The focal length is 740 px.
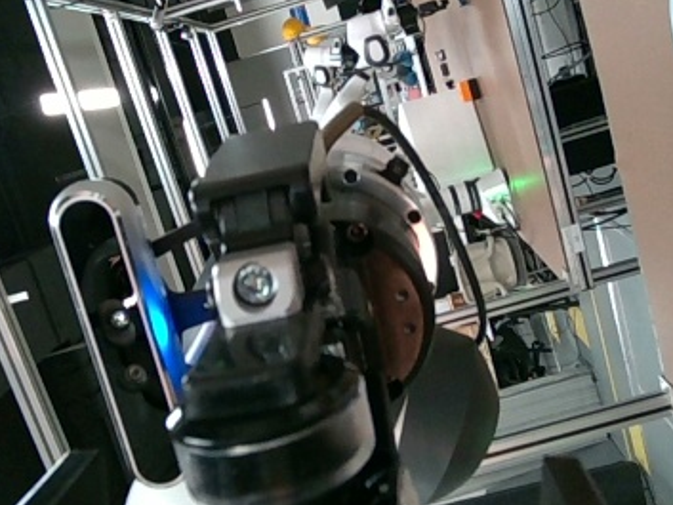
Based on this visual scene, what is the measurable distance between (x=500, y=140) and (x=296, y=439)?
8.143 ft

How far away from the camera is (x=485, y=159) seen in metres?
2.743

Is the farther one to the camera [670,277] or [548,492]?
[670,277]

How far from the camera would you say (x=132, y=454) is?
0.962ft

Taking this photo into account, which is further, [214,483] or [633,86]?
[633,86]

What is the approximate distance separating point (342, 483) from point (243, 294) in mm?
51

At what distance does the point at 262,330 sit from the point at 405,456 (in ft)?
0.864

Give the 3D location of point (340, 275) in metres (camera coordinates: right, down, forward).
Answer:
(0.001, 0.007, 0.227)

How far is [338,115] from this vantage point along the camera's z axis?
31.8 centimetres

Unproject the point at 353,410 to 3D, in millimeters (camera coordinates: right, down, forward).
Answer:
(4, 32, 154)

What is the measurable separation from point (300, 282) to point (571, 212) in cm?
190.2

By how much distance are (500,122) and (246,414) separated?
2387 mm

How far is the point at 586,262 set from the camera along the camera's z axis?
200.2 centimetres

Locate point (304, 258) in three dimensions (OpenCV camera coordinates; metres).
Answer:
(-0.008, 0.001, 0.189)

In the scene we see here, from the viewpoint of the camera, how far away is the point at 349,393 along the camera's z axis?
156 mm

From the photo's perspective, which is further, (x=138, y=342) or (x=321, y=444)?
(x=138, y=342)

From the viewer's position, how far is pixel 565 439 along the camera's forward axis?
1.402 meters

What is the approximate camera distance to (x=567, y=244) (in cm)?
198.4

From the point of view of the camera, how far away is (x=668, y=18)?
0.907 m

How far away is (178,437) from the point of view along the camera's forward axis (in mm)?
153

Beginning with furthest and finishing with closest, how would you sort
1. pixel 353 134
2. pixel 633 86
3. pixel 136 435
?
1. pixel 633 86
2. pixel 353 134
3. pixel 136 435

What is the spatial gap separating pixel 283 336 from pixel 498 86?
2.204 m

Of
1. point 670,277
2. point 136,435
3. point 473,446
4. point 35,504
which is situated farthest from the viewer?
point 670,277
